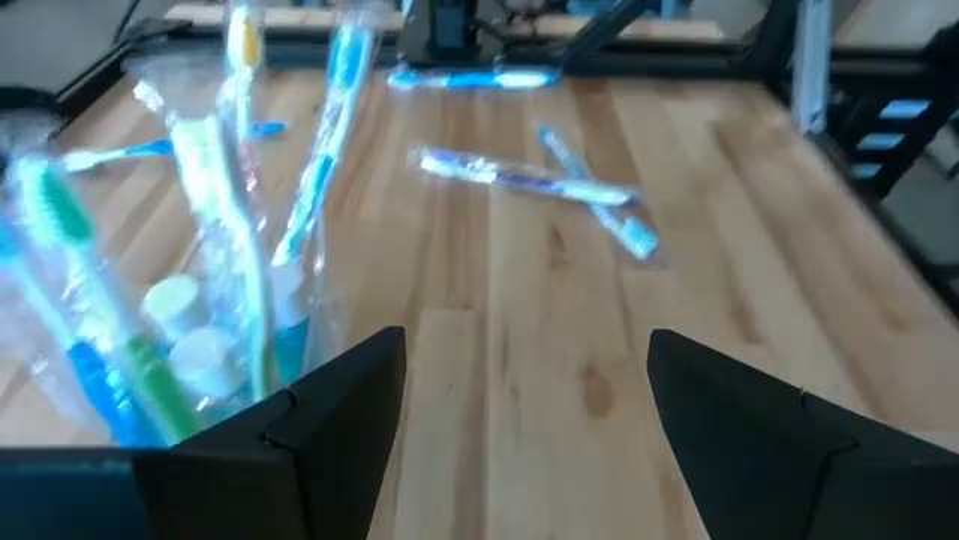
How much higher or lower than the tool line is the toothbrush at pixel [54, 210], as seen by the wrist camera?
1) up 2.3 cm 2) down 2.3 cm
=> 1
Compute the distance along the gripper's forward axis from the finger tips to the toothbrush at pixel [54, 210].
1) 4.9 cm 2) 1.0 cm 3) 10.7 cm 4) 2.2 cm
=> 1
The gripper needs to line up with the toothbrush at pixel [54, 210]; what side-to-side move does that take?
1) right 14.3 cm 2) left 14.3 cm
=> 2
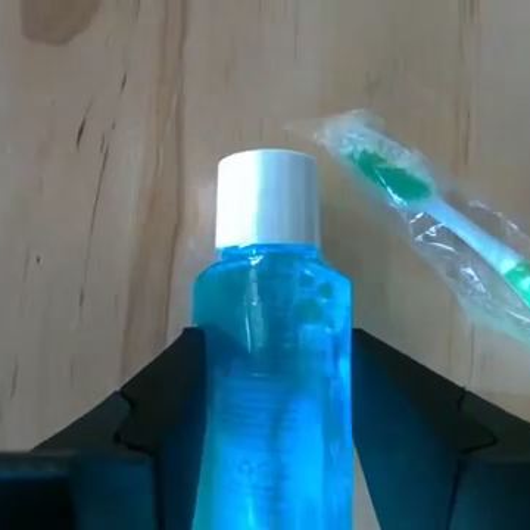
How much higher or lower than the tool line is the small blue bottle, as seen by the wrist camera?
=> Up 1.7 cm
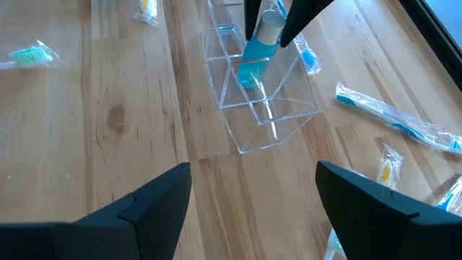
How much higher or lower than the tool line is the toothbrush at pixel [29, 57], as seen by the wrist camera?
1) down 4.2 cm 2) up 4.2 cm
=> 2
